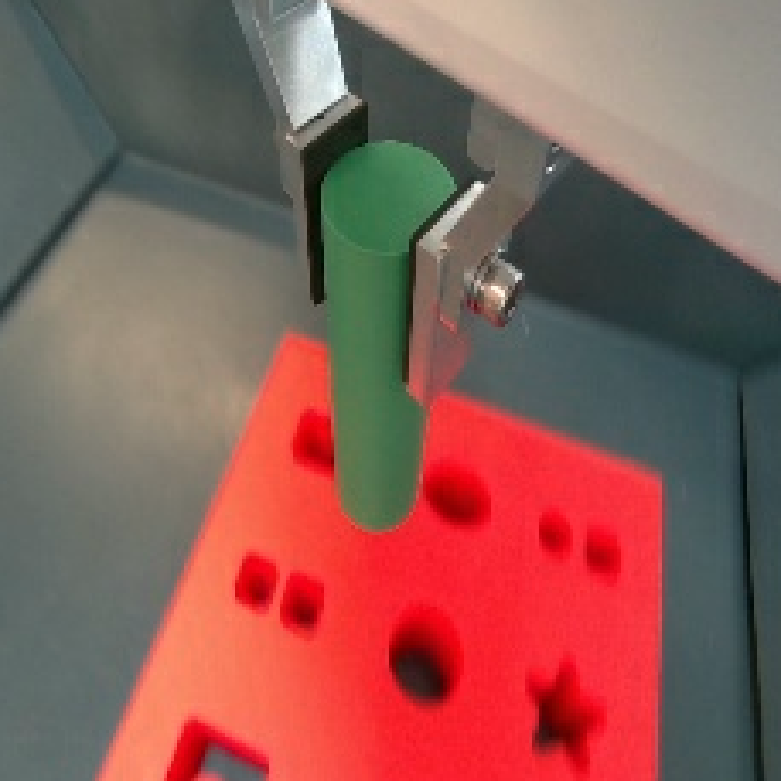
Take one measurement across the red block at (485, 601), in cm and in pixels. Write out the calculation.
True size ≈ 24.1 cm
Edges: (175, 601), (659, 601)
Size in pixels = 659 − 175 = 484 px
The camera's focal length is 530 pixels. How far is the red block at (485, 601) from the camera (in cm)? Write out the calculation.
Distance = focal length × true size ÷ size in pixels = 530 × 24.1 ÷ 484 = 26.4 cm
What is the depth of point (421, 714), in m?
0.240
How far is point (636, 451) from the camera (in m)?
0.364
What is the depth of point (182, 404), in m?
0.367
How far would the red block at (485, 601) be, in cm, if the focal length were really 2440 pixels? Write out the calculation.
Distance = focal length × true size ÷ size in pixels = 2440 × 24.1 ÷ 484 = 121.5 cm
